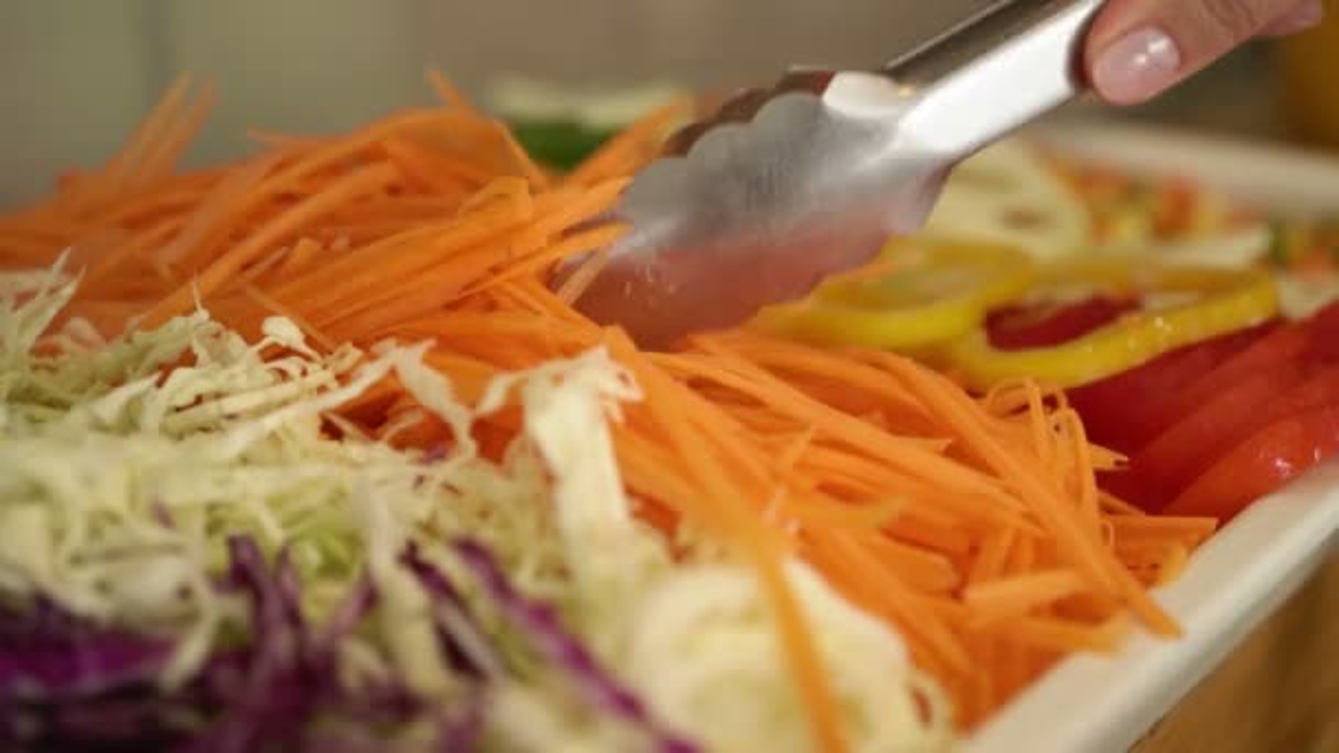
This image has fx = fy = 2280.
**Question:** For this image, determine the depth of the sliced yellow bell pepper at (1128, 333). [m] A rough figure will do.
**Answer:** 0.39 m

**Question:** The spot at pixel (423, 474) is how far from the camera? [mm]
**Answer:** 317 mm

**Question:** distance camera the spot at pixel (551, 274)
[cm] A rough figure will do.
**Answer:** 35 cm

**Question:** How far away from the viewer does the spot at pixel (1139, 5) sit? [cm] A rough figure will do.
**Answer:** 36 cm

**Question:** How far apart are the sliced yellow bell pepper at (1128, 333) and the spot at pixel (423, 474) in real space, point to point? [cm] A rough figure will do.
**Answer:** 14 cm

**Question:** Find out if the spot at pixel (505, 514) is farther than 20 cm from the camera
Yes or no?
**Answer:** yes

